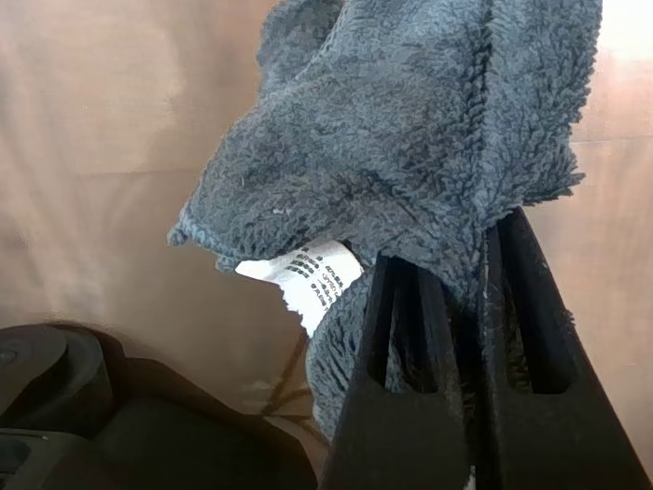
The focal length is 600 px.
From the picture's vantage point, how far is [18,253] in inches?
20.38

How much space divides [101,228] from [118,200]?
0.030 m

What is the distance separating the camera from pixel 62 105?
457 millimetres

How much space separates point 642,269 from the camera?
0.434m

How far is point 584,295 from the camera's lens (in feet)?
1.476

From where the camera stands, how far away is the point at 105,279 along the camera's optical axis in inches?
20.33

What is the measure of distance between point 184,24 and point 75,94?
10.0cm

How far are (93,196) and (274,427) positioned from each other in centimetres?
24.7

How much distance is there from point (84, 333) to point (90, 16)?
25.9cm

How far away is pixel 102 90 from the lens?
0.447 meters

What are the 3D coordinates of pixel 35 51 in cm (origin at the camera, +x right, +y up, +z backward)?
(-20.1, 13.5, -44.3)

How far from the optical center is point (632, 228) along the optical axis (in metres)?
0.421

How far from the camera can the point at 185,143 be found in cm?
45.3

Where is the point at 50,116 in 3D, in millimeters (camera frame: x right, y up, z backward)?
(-198, 94, -462)

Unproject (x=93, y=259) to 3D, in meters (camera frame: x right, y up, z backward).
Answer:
(-0.185, -0.011, -0.510)

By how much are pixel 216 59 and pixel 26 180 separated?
0.603ft

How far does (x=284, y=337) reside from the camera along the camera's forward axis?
0.515 m

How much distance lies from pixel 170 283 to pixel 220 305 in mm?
44
